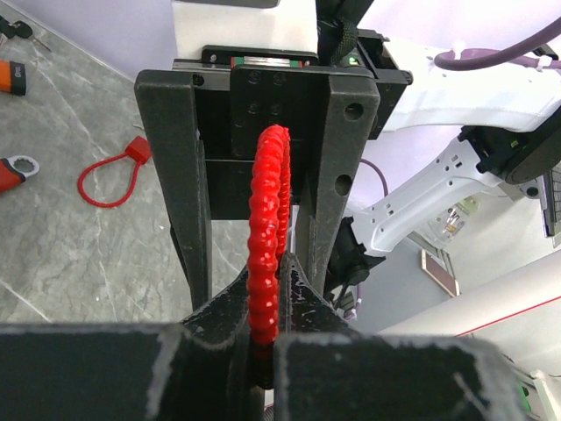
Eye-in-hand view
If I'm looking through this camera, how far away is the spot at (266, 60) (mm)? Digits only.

159

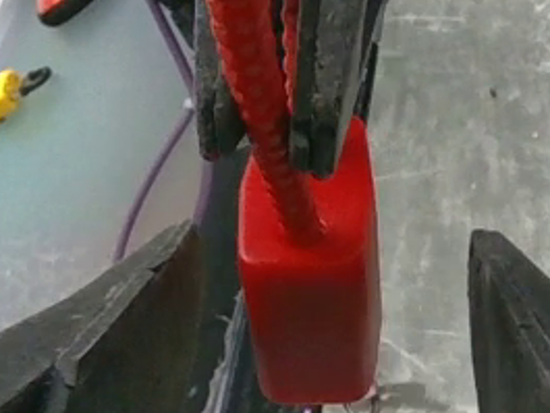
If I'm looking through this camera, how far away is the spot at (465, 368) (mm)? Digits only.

447

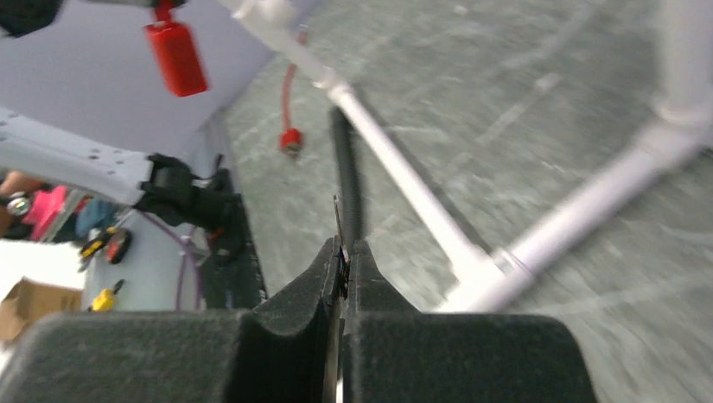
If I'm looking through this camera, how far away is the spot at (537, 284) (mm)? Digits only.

307

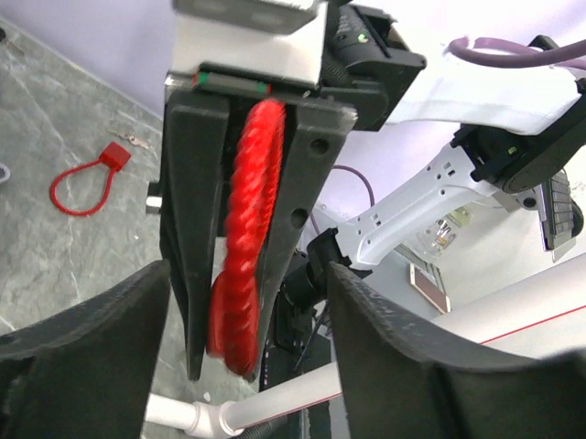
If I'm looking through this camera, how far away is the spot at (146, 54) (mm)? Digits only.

652

